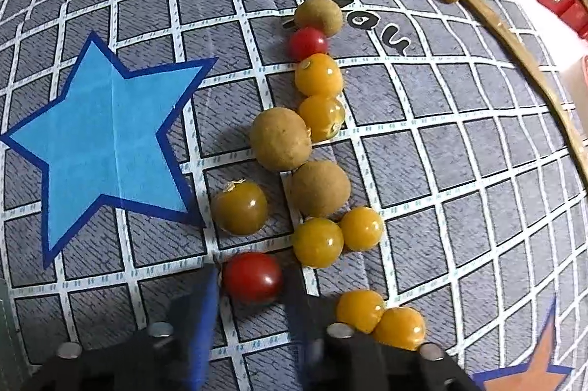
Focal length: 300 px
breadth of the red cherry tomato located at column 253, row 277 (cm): 2
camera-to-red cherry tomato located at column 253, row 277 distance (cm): 11
